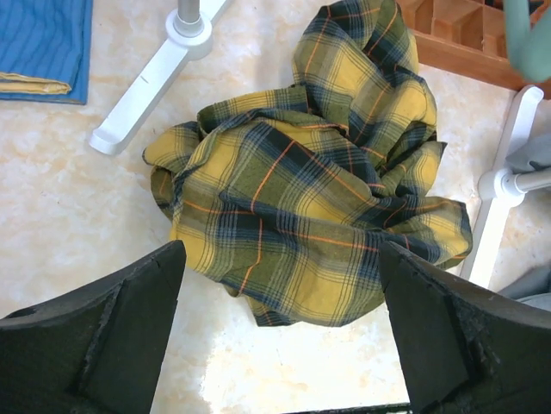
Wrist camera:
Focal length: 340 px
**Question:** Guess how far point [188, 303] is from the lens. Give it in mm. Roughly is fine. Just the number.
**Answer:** 368

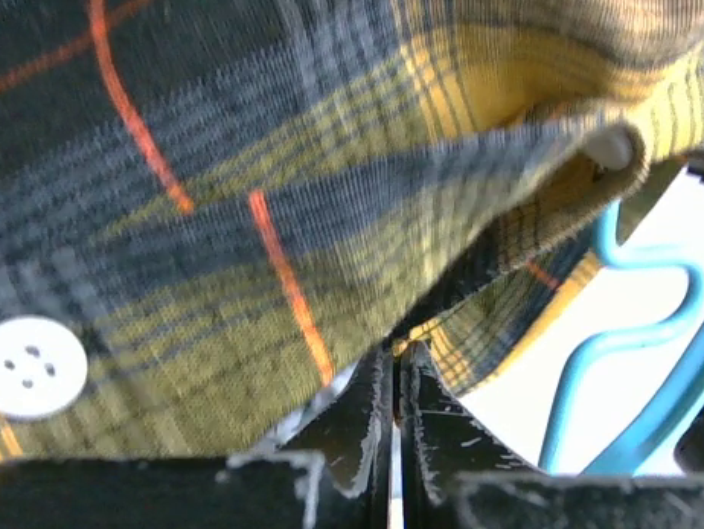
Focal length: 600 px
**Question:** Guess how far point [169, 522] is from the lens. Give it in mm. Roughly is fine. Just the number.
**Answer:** 32

